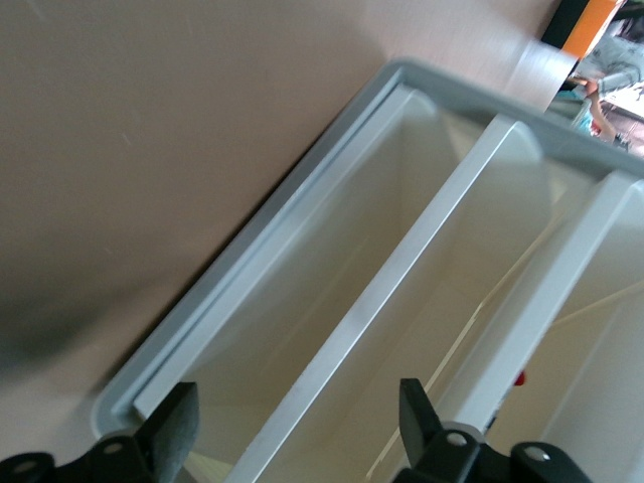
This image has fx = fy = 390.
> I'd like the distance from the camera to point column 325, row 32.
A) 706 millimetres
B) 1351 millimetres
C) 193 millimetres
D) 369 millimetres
C) 193 millimetres
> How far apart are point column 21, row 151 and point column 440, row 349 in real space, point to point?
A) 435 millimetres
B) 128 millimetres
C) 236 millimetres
A) 435 millimetres
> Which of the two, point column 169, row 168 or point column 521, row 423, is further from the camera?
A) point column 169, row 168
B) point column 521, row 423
B) point column 521, row 423
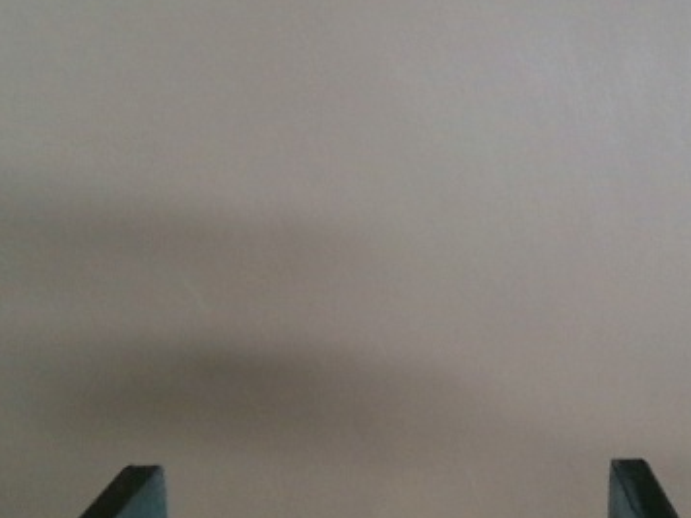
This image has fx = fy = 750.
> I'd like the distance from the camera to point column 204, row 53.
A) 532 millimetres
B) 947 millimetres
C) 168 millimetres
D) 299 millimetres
D) 299 millimetres
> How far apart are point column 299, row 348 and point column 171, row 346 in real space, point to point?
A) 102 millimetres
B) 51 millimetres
B) 51 millimetres
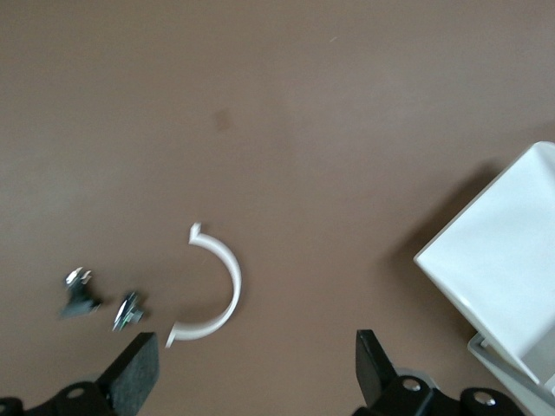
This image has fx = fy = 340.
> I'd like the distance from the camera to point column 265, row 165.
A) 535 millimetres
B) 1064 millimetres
A) 535 millimetres
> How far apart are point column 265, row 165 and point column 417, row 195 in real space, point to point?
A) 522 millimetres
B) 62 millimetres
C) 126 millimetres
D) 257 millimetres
D) 257 millimetres
